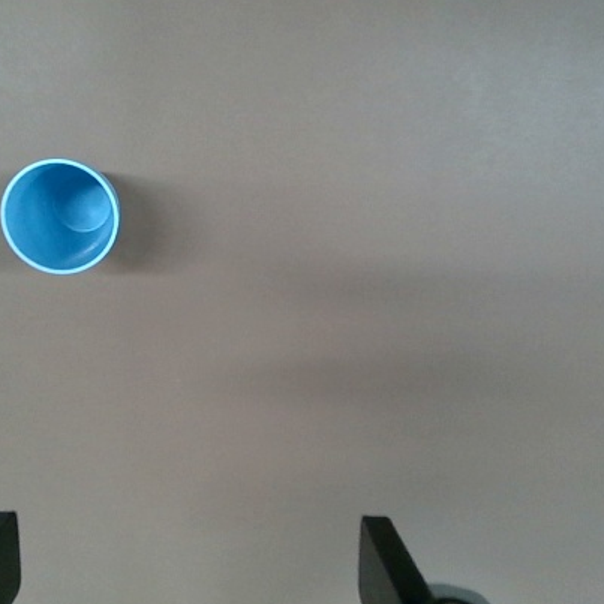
gripper approach offset of the cup @ [60, 206] = 34.5 centimetres
alignment offset from the tool axis to the cup @ [60, 206] = left: 13.2 centimetres, then up: 11.5 centimetres
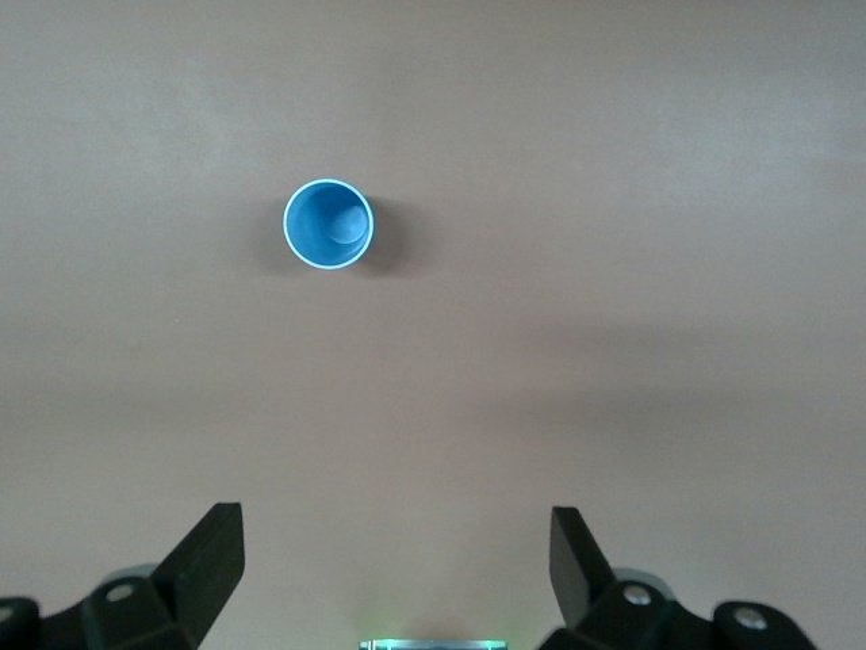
gripper approach offset of the cup @ [329, 215] = 41.4 centimetres
alignment offset from the tool axis to the cup @ [329, 215] = left: 9.9 centimetres, then up: 13.1 centimetres
